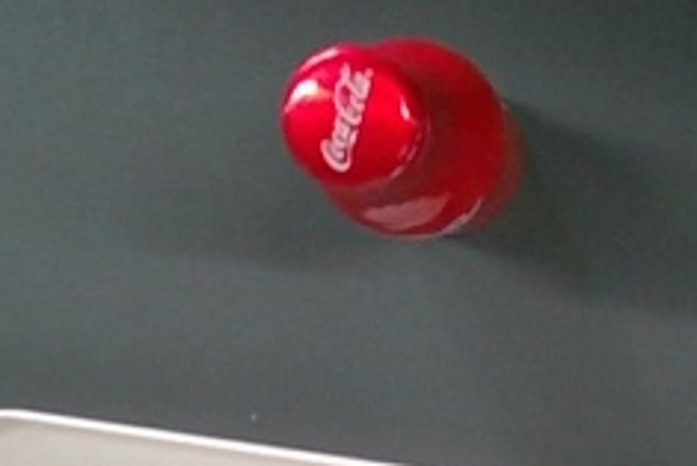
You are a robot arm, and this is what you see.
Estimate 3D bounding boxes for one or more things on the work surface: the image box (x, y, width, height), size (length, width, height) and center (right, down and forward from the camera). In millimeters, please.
1. red Coca-Cola bottle: [282, 39, 240, 198], [43, 40, 186], [26, -21, 319] mm

